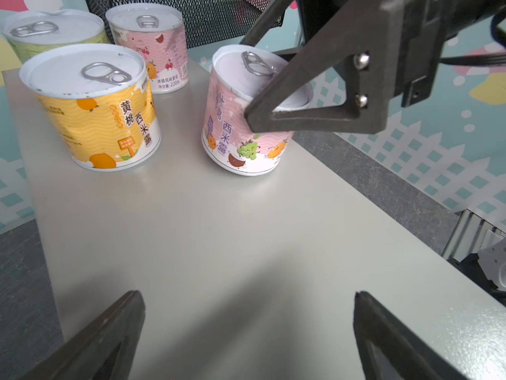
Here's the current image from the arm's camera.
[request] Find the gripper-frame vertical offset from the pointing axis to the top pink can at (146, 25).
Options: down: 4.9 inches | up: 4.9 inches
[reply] up: 4.9 inches
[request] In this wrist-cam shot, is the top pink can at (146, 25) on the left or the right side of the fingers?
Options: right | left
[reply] left
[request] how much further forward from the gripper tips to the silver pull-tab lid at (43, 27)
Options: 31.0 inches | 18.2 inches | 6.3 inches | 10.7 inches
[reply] 6.3 inches
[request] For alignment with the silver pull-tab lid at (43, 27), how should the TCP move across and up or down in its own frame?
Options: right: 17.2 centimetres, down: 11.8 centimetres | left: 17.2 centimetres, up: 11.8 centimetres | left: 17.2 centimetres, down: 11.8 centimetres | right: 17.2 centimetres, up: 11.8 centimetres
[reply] left: 17.2 centimetres, up: 11.8 centimetres
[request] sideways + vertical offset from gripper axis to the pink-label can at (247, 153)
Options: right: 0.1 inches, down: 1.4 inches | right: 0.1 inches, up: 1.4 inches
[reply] right: 0.1 inches, up: 1.4 inches
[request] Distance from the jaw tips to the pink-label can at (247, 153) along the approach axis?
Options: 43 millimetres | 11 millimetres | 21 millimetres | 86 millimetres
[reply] 86 millimetres
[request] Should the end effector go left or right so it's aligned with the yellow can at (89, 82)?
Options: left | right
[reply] left
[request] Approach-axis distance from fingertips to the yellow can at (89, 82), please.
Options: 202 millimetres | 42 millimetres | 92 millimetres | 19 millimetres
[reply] 92 millimetres
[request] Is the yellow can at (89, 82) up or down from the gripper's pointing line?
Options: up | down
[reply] up
